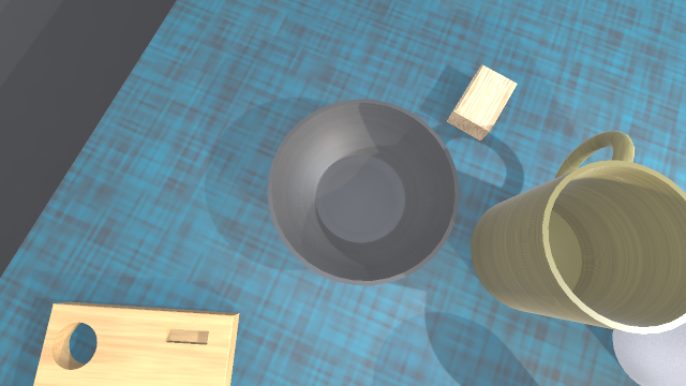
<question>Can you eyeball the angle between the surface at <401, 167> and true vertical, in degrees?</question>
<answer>52 deg.</answer>
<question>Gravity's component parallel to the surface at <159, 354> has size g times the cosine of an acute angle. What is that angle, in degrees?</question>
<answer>90 deg.</answer>
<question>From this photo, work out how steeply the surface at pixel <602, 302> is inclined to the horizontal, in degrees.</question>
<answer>90 deg.</answer>
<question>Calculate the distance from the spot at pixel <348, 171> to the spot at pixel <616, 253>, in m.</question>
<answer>0.191 m.</answer>
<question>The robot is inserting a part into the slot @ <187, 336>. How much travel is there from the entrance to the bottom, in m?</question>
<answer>0.006 m.</answer>
